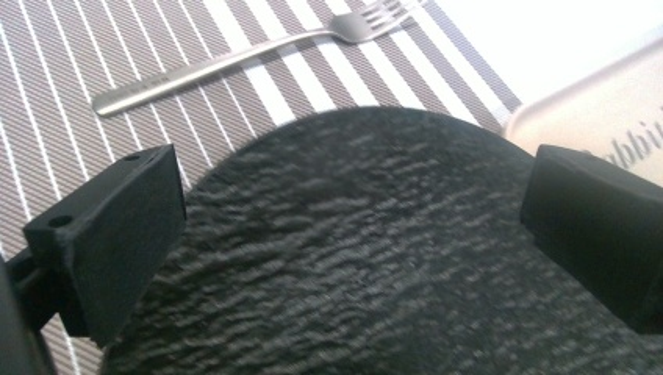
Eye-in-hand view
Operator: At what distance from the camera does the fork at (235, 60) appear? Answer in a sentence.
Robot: The camera is 18.7 centimetres from the fork at (235, 60).
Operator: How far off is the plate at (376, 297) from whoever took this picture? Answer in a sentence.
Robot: Its depth is about 13.3 centimetres.
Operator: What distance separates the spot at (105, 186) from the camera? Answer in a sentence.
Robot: It's 6.5 centimetres away.
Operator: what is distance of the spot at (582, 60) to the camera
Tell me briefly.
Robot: Approximately 21.2 centimetres.
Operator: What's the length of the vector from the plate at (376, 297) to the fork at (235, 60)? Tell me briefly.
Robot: 14.4 centimetres
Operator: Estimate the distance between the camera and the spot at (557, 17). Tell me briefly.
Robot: Roughly 22.4 centimetres from the viewpoint.
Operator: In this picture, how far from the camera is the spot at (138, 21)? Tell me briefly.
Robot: About 19.0 centimetres.
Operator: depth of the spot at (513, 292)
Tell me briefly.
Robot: Approximately 13.7 centimetres.
